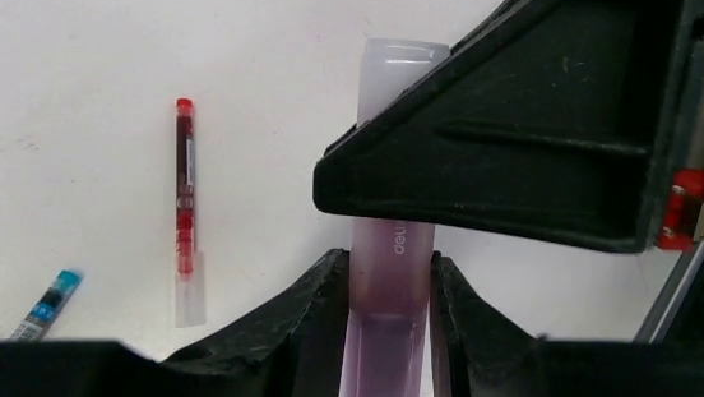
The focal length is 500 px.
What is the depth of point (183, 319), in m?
0.28
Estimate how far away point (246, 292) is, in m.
0.30
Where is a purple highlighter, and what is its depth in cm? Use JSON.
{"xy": [389, 282], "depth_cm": 14.6}
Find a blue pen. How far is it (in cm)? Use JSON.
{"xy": [44, 313], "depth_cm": 24.9}
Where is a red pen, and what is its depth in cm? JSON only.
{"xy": [191, 314], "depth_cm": 28.3}
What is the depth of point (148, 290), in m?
0.28
